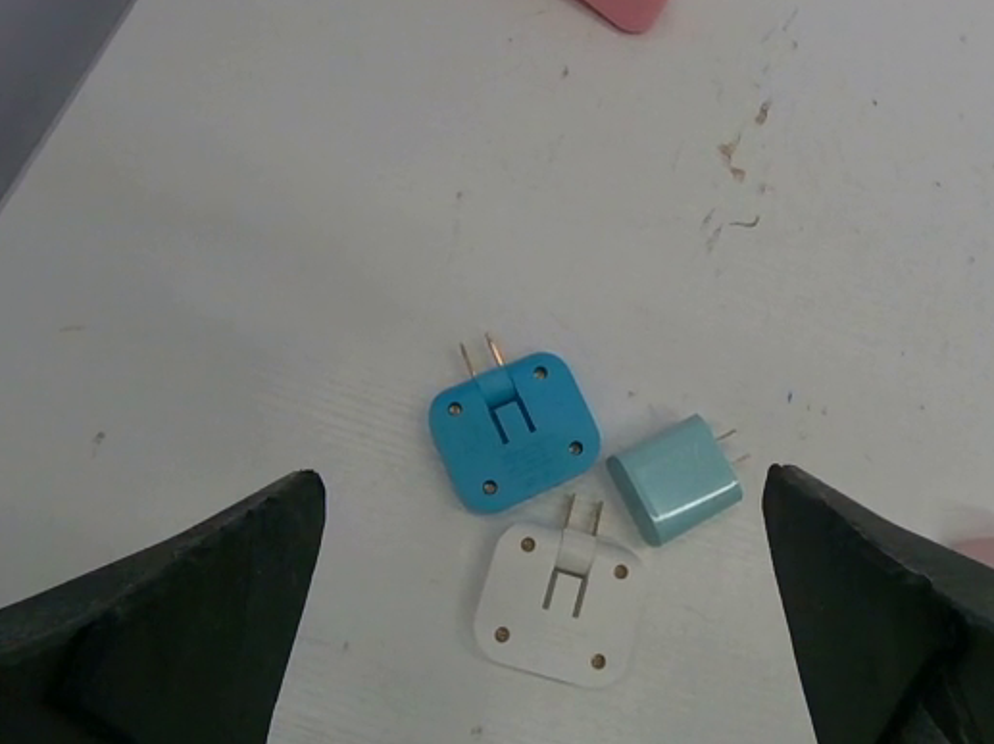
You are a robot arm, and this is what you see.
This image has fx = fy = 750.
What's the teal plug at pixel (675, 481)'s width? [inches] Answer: I'd put it at 2 inches.
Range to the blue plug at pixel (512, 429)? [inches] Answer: Somewhere near 12 inches.
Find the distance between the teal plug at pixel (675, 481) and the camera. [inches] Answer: I'd estimate 12 inches.
